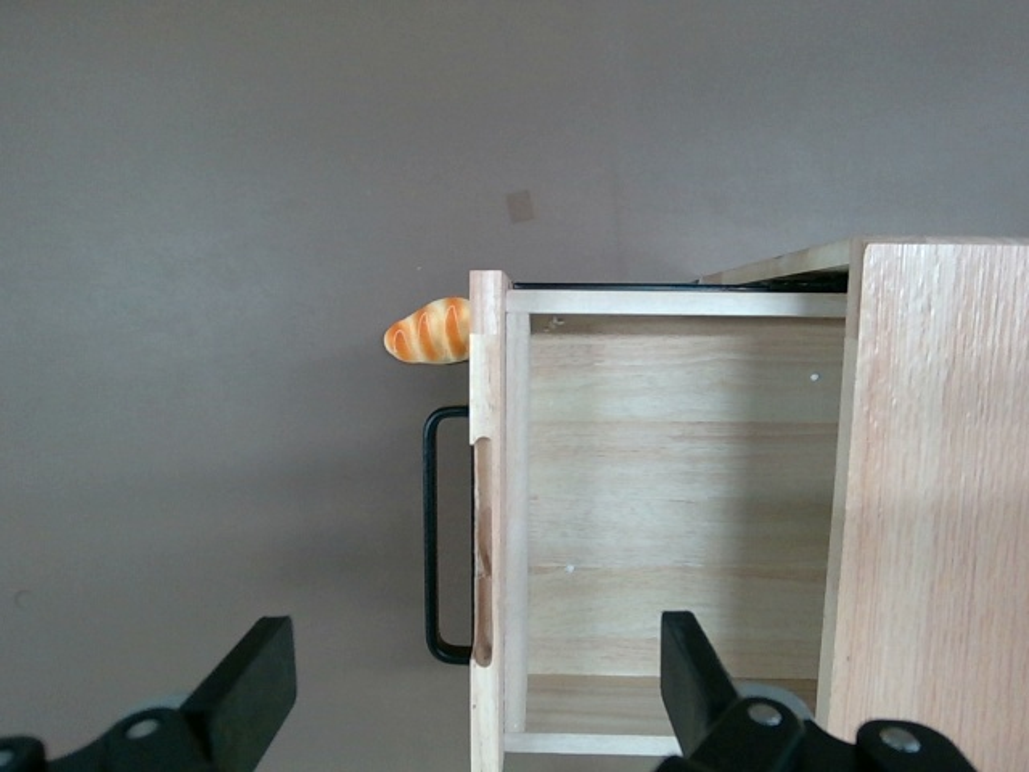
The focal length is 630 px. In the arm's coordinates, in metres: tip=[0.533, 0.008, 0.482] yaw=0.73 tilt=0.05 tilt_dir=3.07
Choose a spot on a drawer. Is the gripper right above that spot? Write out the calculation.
Drawer: at (676, 481)
Where the gripper would land: (507, 449)
Offset right in the image ≈ 0.112 m
Offset up in the image ≈ -0.044 m
Image right, in the arm's axes = (cos(yaw), sin(yaw)) = (cos(0.73), sin(0.73)) = (0.745, 0.667)
Image up, in the arm's axes = (-sin(yaw), cos(yaw)) = (-0.667, 0.745)
Move = offset right × image right + offset up × image up = 0.112 × (0.745, 0.667) + (-0.044) × (-0.667, 0.745) = (0.113, 0.042) m
New position = tip + move = (0.533, 0.008) + (0.113, 0.042) = (0.646, 0.050) m
Length of the move = √(0.113² + 0.042²) = 0.121 m
Lined up (within 0.02 m)? 0.121 ≥ 0.02, so no
